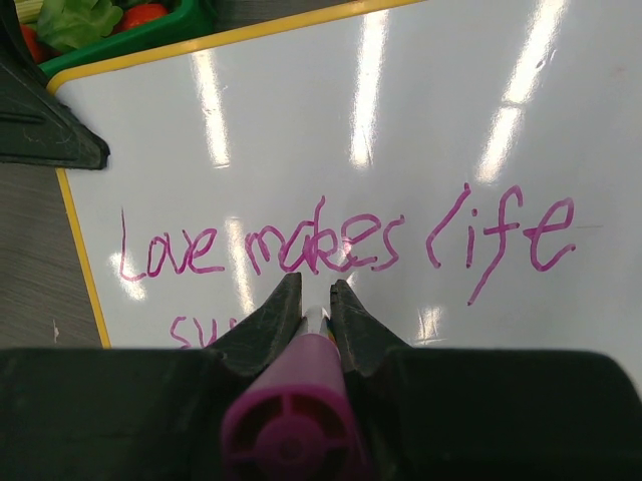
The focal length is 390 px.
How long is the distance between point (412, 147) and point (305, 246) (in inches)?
2.88

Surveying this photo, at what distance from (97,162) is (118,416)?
0.226 metres

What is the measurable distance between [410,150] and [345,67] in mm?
48

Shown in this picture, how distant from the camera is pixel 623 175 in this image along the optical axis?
0.162 meters

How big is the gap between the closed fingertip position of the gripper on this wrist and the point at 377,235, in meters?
0.059

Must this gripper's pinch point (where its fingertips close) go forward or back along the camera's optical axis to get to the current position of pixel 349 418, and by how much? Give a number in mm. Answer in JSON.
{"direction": "back", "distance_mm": 97}

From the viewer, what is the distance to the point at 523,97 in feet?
0.541

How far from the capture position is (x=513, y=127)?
0.169m

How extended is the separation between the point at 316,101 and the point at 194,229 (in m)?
0.099

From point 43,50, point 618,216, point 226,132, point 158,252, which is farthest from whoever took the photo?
point 43,50

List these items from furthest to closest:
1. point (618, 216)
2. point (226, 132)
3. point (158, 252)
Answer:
point (158, 252), point (226, 132), point (618, 216)

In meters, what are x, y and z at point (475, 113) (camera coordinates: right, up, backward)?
(0.067, 0.055, -0.171)

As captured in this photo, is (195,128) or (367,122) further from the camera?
(195,128)

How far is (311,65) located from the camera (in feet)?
0.598

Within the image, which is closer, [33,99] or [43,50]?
[33,99]

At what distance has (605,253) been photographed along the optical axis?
17.0 centimetres

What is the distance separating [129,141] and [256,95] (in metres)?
0.081

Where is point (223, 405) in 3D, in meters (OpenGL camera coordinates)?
(-0.012, -0.019, -0.045)

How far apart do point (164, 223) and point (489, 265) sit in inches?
6.95

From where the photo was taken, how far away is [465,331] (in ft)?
0.642

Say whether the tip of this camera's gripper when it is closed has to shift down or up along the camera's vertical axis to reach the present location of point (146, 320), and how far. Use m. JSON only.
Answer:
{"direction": "down", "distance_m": 0.033}

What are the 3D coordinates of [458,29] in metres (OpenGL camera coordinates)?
(0.057, 0.088, -0.162)

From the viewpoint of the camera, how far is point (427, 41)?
16.7 centimetres

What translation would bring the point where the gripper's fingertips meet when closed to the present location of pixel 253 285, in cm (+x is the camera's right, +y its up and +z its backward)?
(-3.6, -0.7, -7.2)

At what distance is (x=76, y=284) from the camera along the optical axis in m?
0.391

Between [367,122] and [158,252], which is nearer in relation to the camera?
[367,122]

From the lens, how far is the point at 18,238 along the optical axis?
0.432 meters
